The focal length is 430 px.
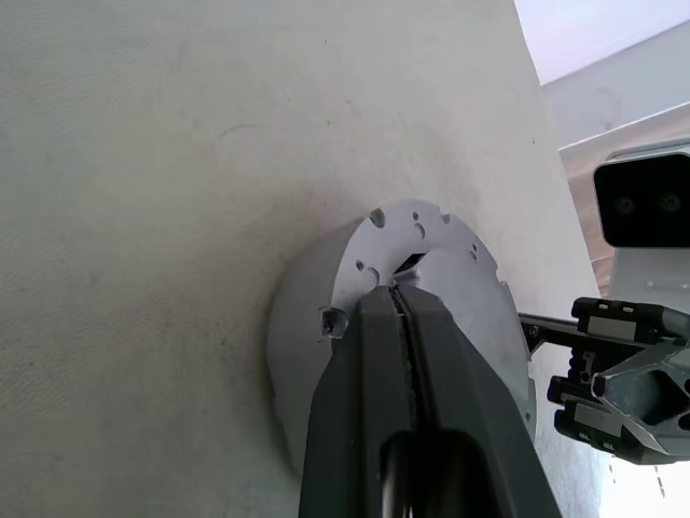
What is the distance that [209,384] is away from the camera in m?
0.10

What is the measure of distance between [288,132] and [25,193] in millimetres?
78

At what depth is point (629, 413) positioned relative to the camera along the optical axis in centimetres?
12.3

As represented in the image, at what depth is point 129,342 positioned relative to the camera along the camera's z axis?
0.08m

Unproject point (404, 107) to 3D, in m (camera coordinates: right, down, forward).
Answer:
(0.029, -0.075, 0.207)

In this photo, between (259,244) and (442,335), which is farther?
(259,244)

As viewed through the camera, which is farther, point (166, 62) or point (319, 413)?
point (166, 62)

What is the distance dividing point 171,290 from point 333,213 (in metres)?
0.07

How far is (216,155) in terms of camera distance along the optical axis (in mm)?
111

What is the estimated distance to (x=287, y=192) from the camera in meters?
0.13

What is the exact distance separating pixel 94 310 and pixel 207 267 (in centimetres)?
2.7

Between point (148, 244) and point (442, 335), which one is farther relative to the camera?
point (148, 244)

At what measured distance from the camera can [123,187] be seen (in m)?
0.09

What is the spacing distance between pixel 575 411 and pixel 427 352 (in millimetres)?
131

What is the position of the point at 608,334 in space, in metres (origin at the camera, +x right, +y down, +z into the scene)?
(0.108, 0.029, 0.174)

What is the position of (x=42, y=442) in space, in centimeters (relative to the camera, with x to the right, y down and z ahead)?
(-5.0, 3.0, 7.0)

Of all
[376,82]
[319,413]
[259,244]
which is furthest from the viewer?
[376,82]

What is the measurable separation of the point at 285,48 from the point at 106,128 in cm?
7.7

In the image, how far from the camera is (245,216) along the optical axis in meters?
0.11

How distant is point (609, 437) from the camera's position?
0.15m

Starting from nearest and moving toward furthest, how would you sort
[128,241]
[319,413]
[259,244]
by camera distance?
[319,413] → [128,241] → [259,244]

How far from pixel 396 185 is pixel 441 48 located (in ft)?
0.44

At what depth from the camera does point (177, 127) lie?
104 mm
